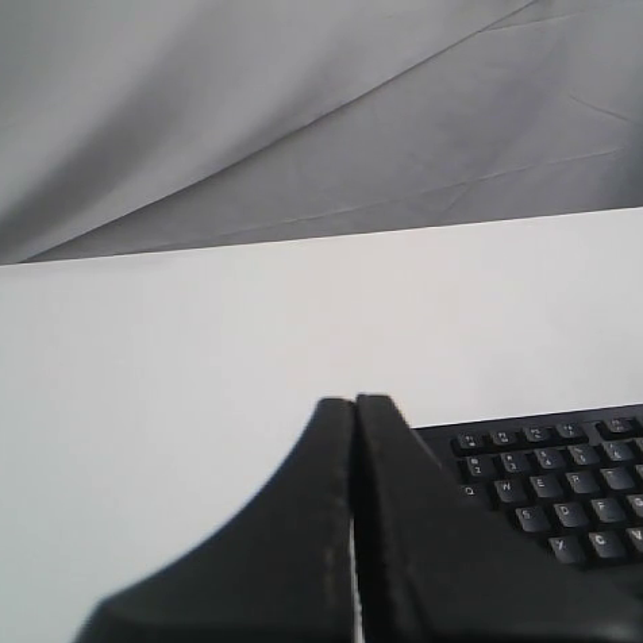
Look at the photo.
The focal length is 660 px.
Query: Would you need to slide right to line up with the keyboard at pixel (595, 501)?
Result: yes
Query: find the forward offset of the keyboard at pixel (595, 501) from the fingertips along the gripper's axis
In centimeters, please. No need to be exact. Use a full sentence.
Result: Only counting the approach direction, the keyboard at pixel (595, 501) is forward of the fingertip plane by 17 cm.
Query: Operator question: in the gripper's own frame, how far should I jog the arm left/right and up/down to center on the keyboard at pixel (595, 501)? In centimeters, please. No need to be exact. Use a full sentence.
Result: To center the keyboard at pixel (595, 501) on the tool axis, the gripper moves 12 cm right and 14 cm down.
